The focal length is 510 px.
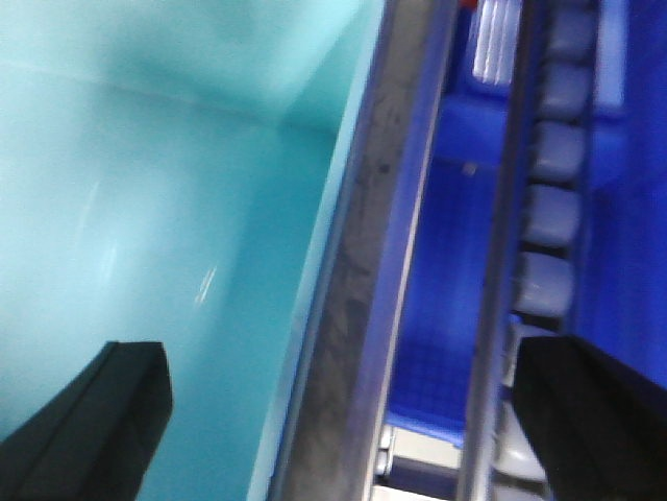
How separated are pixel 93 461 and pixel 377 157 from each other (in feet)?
0.60

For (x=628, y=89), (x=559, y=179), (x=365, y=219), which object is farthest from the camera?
(x=628, y=89)

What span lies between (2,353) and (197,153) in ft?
0.42

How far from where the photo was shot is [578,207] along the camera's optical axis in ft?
0.85

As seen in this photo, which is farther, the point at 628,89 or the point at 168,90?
the point at 628,89

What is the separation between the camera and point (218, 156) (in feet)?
0.87

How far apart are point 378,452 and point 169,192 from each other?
0.16m

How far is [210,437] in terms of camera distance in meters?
0.24

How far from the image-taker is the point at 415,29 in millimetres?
276

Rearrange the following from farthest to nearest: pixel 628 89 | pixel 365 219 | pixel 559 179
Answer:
pixel 628 89 → pixel 559 179 → pixel 365 219

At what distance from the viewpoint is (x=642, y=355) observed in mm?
259

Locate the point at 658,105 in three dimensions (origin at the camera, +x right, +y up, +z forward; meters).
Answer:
(0.175, 0.069, 0.281)

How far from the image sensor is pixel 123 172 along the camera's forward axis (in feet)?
0.85

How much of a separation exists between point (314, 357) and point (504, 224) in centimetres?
12.0

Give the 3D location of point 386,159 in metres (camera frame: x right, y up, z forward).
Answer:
(0.024, 0.034, 0.238)

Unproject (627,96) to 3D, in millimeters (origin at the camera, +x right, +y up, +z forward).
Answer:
(181, 84, 320)

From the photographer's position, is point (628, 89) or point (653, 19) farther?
point (628, 89)

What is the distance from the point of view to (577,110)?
0.916 feet

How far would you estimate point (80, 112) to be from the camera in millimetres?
268

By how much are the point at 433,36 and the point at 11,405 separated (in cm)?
26.7

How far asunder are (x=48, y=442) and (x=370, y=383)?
0.626 ft

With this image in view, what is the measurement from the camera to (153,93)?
10.60 inches

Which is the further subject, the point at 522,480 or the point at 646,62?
the point at 646,62
